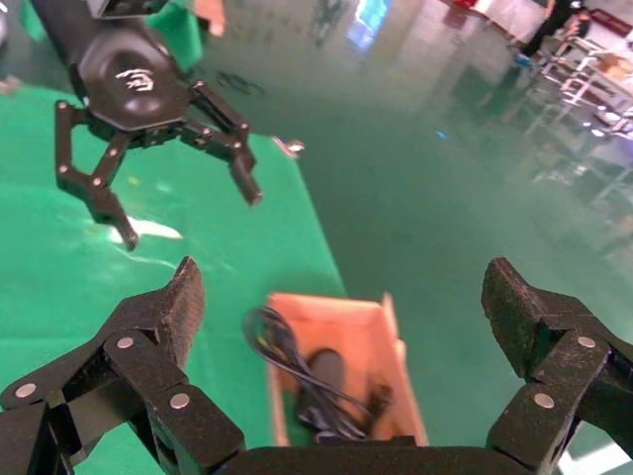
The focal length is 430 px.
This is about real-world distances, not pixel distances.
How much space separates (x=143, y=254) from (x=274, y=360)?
237 millimetres

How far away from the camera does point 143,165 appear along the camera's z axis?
2.396ft

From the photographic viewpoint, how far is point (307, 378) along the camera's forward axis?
0.557 meters

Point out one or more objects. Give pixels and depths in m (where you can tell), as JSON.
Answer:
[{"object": "cord", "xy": [273, 335]}, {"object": "mouse", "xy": [323, 369], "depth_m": 0.582}, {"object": "box", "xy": [392, 346], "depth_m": 0.630}]

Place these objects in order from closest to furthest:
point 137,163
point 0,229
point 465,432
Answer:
point 0,229 < point 137,163 < point 465,432

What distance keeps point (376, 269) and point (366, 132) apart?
3.968ft

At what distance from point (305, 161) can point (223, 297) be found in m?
1.679

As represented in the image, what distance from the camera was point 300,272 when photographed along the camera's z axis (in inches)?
28.24

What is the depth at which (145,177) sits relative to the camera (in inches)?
28.01

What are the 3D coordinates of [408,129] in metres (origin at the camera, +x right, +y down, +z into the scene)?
(0.653, -0.766, 3.066)

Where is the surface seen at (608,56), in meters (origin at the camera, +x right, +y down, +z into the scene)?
(4.014, -2.481, 5.931)

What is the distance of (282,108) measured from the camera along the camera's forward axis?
2.530 metres

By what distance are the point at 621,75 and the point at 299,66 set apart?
5.134m

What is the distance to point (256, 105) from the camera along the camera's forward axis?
2.426 meters

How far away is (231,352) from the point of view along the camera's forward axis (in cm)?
56.2

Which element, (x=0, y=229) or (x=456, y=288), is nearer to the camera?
(x=0, y=229)

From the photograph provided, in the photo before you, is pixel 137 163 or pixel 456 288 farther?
pixel 456 288

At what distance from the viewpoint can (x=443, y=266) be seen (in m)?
2.073
